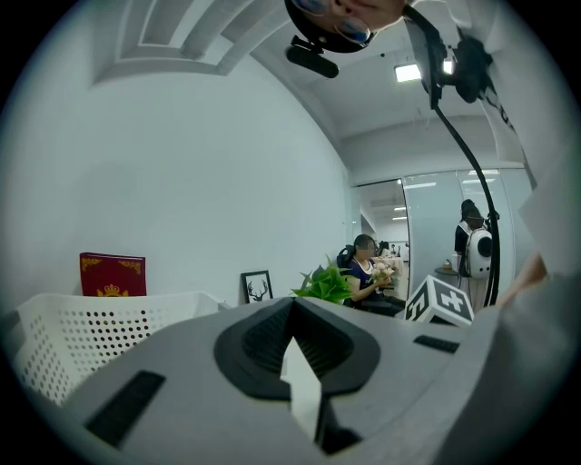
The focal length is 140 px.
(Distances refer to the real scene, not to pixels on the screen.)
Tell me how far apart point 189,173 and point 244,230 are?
0.316 meters

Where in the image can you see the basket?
(82, 336)

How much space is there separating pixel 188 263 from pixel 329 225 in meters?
1.150

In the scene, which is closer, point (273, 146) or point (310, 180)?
point (273, 146)

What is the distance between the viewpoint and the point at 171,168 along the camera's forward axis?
1.148 ft

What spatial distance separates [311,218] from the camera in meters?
1.040

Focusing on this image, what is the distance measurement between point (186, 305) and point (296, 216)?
748 millimetres

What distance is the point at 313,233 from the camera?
1054 mm

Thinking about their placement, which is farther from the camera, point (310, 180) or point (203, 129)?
point (310, 180)

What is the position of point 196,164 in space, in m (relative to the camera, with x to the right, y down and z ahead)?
(-0.346, -0.247, 0.422)

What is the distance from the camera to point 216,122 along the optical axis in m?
0.467

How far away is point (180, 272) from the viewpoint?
0.370m

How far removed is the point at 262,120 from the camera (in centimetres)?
68.6

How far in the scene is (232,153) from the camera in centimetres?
54.3

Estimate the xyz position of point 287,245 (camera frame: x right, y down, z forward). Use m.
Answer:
(-0.016, 0.087, 0.816)

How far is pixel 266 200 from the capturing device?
700 mm

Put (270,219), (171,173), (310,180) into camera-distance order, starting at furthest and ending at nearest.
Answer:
(310,180), (270,219), (171,173)

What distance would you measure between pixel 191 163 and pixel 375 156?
2.527 meters
